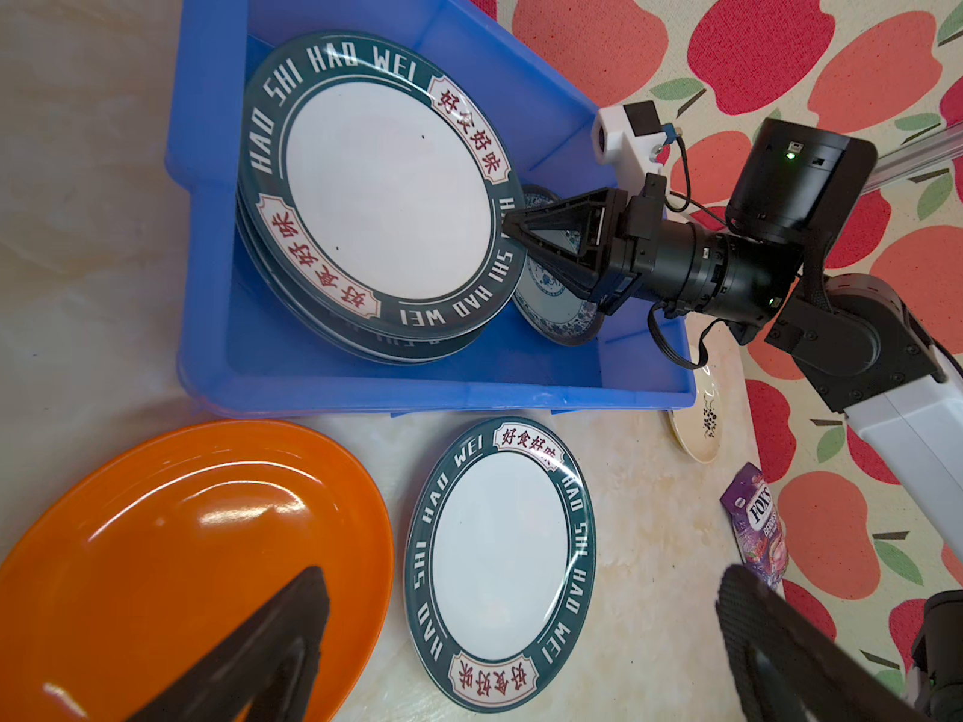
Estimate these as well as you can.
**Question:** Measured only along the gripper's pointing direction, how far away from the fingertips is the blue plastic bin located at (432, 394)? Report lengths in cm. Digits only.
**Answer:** 9.5

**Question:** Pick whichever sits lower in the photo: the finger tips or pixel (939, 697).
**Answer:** Pixel (939, 697).

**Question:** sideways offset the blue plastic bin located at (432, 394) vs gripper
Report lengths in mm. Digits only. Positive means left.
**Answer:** +40

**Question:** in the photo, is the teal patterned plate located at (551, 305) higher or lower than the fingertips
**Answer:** Higher.

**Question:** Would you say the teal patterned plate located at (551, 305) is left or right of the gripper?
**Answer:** right

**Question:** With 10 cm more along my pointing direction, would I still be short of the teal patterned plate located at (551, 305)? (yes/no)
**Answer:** Yes.

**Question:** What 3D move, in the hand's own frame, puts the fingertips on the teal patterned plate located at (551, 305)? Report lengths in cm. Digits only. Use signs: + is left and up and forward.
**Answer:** (-2.8, -4.8, +30.3)

